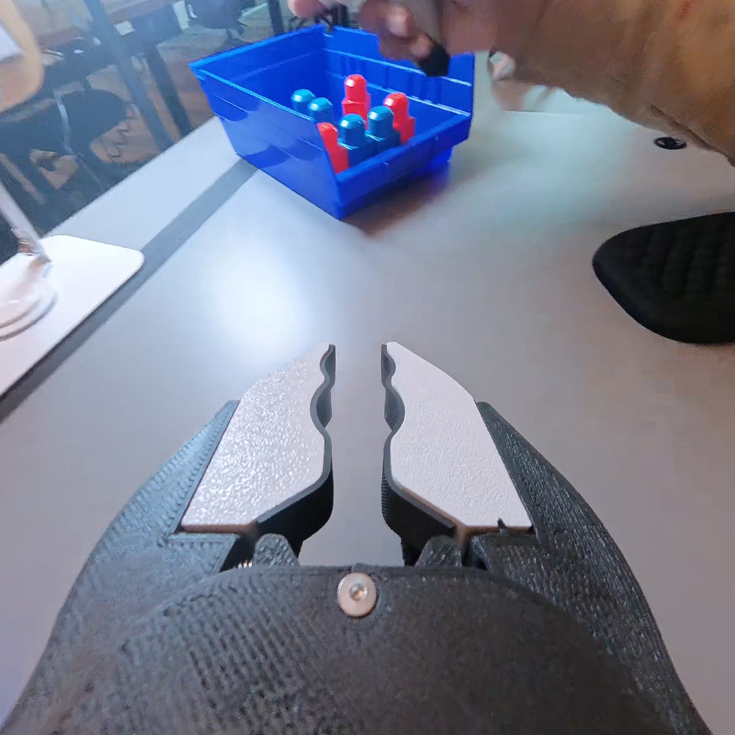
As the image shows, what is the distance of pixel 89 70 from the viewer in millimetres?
1393

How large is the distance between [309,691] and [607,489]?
22.4 cm

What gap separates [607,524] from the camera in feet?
0.63

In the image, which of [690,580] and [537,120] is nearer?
[690,580]

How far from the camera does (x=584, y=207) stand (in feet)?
1.18

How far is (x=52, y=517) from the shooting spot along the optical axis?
0.688 feet

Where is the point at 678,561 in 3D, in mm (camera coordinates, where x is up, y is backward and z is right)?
(-104, -180, 165)

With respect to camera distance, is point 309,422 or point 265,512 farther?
point 309,422

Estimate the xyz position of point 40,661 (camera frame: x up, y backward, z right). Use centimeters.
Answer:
(-15.6, -16.9, -17.4)

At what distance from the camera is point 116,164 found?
75.75 inches

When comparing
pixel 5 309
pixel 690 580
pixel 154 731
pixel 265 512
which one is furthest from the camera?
pixel 5 309

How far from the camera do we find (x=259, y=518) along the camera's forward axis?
2.50 inches

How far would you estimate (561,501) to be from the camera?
0.07 m

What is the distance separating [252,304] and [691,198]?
18.44 inches

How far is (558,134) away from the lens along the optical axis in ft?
1.50

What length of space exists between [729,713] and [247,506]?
0.23 m

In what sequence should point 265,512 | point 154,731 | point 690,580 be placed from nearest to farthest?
point 154,731
point 265,512
point 690,580

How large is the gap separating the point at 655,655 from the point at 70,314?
433 mm

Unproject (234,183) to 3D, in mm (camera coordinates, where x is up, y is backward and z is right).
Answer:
(250, -444, -183)

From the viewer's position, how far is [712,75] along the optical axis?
236 millimetres

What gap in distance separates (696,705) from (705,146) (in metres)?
0.39

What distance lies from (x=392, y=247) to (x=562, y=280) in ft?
0.53

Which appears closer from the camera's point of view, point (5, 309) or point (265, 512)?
point (265, 512)
